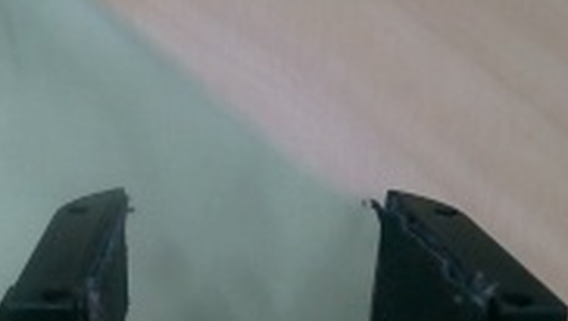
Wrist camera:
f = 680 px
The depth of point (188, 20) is 6.8 inches.
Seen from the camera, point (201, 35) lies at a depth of 6.7 inches.
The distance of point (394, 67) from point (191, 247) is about 2.7 inches.
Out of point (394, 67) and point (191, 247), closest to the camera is point (191, 247).
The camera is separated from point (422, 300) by 3.5 inches.
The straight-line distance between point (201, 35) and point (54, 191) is 2.2 inches.
